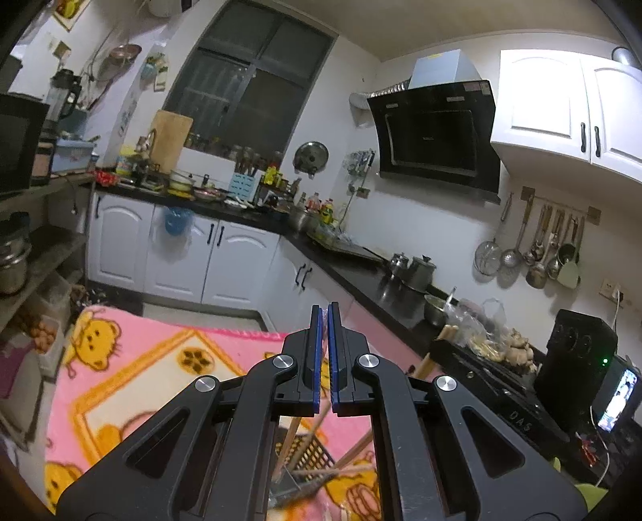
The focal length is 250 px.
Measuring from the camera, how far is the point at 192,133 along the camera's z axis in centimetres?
159.5

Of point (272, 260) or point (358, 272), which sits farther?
point (272, 260)

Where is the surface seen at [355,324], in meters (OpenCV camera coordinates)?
(0.127, 0.254, 0.880)

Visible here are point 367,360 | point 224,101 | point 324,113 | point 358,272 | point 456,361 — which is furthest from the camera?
point 324,113

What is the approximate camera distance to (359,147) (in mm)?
2019

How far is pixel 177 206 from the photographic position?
47.97 inches

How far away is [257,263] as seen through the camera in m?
1.57

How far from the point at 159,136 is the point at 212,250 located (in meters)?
1.01

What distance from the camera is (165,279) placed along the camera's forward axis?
4.366 feet

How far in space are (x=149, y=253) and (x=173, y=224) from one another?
0.27 metres

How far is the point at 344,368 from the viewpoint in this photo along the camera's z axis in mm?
78

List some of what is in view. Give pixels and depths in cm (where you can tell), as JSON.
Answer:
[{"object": "black countertop", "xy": [361, 272]}, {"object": "pink bear-print blanket", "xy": [161, 361], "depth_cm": 41.9}, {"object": "holder", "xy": [313, 453], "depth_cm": 27.4}]

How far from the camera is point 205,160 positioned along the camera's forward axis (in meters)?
1.67

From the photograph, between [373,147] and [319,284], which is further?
[373,147]

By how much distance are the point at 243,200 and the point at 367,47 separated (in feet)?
6.60

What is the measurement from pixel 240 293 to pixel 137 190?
3.130 ft

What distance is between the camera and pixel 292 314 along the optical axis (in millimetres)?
1298

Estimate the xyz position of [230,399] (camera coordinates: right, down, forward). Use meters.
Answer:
(-0.029, 0.046, 0.065)
